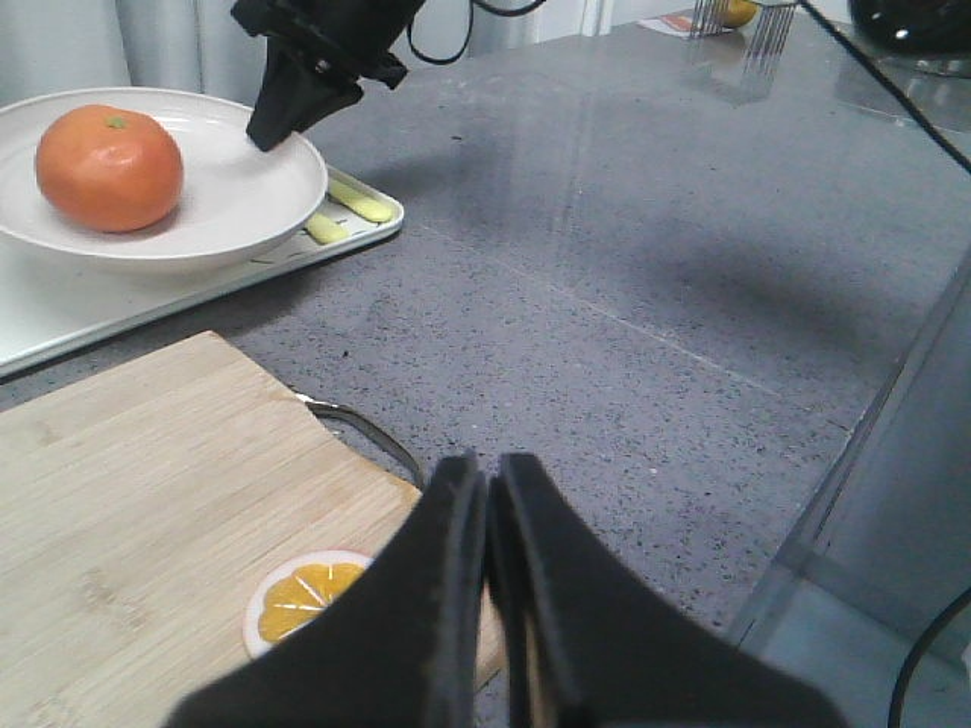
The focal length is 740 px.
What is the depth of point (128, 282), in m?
0.465
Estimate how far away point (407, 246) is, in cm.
54.6
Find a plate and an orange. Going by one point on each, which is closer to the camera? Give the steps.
Plate: at (248, 197), depth ≈ 48.9 cm
Orange: at (106, 160), depth ≈ 40.3 cm
Compare the depths: 40.3 < 48.9
Closer: orange
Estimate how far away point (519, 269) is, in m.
0.534
